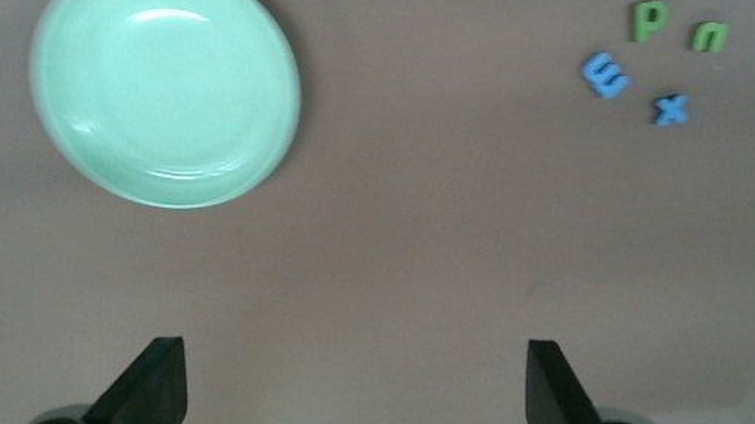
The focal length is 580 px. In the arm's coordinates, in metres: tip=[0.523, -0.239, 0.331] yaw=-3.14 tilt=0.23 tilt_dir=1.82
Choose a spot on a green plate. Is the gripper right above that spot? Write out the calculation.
Green plate: pixel (166, 87)
Spot straight below the gripper: (355, 101)
Error right in the image ≈ -0.153 m
Error up in the image ≈ 0.018 m
Image right, in the arm's axes = (cos(yaw), sin(yaw)) = (cos(-3.14), sin(-3.14)) = (-1.000, -0.002)
Image up, in the arm's axes = (-sin(yaw), cos(yaw)) = (0.002, -1.000)
Move = error right * image right + error up * image up = -0.153 * (-1.000, -0.002) + 0.018 * (0.002, -1.000) = (0.153, -0.018) m
Goal = tip + move = (0.523, -0.239) + (0.153, -0.018) = (0.676, -0.257) m
Distance to move = sqrt(0.153^2 + (-0.018)^2) = 0.154 m
Lined up (within 0.02 m)? 0.154 >= 0.02, so no
